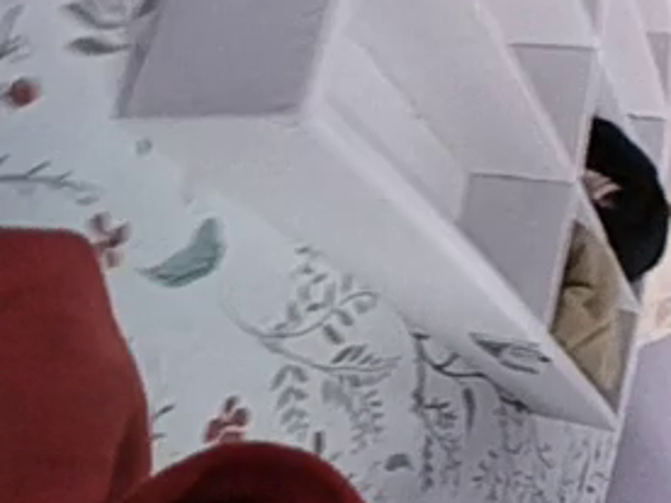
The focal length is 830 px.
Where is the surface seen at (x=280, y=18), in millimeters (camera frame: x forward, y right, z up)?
(159, -10, 46)

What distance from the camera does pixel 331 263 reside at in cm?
25.1

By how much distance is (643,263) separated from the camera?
0.38m

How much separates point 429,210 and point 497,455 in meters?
0.24

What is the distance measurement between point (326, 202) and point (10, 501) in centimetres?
13.2

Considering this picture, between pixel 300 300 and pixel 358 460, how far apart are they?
0.07 m

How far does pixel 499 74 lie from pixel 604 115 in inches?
5.44

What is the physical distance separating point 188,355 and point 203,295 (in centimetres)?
1.5

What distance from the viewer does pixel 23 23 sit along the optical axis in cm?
15.0

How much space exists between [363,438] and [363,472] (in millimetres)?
13

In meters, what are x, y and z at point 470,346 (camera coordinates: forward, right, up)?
(0.307, 0.051, -0.034)

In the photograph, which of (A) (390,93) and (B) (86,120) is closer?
(B) (86,120)

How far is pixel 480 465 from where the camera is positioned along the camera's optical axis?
1.257 feet

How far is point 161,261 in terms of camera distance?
189mm

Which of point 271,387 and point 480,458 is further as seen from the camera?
point 480,458

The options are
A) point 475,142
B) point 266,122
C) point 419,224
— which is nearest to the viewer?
point 266,122

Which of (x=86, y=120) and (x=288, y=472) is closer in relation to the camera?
(x=288, y=472)

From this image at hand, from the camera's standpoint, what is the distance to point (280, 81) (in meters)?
0.15

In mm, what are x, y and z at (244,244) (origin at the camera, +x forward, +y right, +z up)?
(215, -24, 2)

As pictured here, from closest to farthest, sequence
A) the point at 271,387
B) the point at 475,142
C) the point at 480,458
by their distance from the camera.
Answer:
the point at 271,387, the point at 475,142, the point at 480,458

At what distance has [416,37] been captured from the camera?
0.24 metres

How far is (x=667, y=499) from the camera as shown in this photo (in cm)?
69.5

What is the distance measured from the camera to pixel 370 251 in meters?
0.22
